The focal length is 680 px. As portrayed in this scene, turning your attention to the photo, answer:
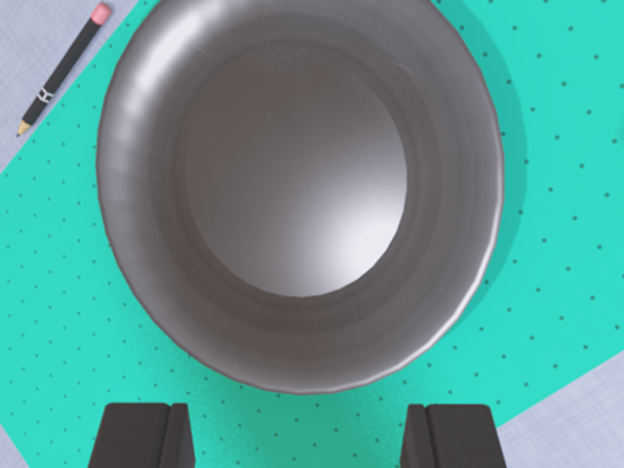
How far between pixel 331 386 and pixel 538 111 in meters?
0.14

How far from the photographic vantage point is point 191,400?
13.49 inches

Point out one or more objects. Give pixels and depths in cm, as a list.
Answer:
- plate (300, 184): 29.8 cm
- pencil (64, 66): 33.5 cm

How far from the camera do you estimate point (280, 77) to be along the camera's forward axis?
294 millimetres

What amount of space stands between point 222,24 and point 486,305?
0.16m

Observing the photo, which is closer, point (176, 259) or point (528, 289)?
point (528, 289)

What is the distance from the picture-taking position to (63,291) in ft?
1.20

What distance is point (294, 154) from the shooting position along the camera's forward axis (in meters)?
0.30

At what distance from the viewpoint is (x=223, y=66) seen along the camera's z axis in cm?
30.2

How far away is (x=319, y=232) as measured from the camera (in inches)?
11.74

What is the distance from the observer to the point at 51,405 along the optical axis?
38.0 centimetres

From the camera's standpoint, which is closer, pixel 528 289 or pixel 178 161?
pixel 528 289

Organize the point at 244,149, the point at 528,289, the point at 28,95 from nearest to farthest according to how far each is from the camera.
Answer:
the point at 528,289 < the point at 244,149 < the point at 28,95

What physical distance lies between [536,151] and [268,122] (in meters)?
0.11

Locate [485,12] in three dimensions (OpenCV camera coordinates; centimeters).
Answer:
(6.7, -8.6, 26.3)

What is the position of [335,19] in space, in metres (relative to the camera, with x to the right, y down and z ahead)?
(0.010, -0.087, 0.274)

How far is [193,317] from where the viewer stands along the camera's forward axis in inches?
12.51

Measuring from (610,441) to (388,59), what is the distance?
0.17m
